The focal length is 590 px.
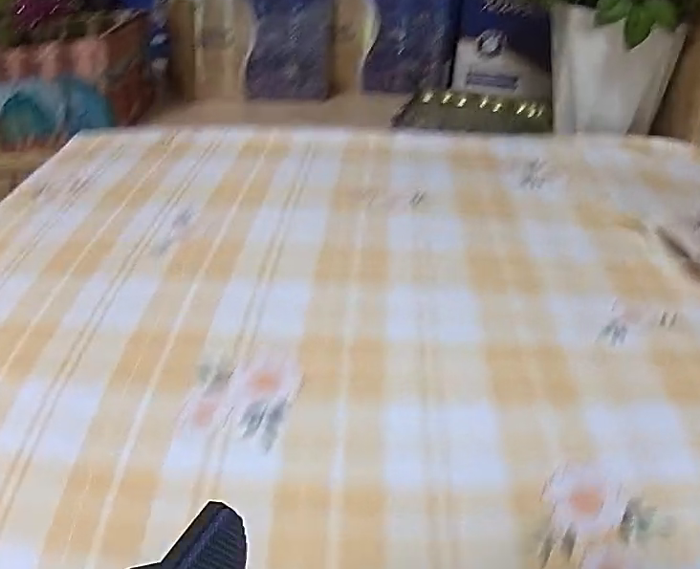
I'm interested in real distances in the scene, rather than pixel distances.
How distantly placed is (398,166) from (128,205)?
0.253m

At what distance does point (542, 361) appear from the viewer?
0.325 meters

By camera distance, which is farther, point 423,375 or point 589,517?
point 423,375

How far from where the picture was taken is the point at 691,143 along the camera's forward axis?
0.637 m

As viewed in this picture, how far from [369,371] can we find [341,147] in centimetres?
33.1

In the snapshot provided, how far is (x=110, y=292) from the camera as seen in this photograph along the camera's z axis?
380 mm

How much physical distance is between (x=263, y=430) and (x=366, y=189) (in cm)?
27.9

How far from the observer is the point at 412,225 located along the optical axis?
1.503 ft

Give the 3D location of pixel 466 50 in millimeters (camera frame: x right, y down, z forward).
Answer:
(168, -371, 864)

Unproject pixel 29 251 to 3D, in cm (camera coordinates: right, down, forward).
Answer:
(-26.3, -3.2, 42.8)

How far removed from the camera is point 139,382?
0.310 meters

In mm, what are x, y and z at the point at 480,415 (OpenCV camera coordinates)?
(66, 67, 290)

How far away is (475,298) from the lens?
0.377 metres

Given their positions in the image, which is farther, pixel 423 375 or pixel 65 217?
pixel 65 217

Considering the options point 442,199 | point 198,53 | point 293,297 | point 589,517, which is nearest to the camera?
point 589,517

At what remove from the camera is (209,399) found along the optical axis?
0.300 meters

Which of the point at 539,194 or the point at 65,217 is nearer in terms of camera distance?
the point at 65,217

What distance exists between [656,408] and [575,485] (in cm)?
8.1

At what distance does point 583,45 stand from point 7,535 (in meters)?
0.714

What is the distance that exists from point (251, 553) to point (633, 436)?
20.0 cm

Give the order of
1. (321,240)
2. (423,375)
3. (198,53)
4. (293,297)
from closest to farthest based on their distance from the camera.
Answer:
(423,375) → (293,297) → (321,240) → (198,53)

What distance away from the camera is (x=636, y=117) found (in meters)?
0.662

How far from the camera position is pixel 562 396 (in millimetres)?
301
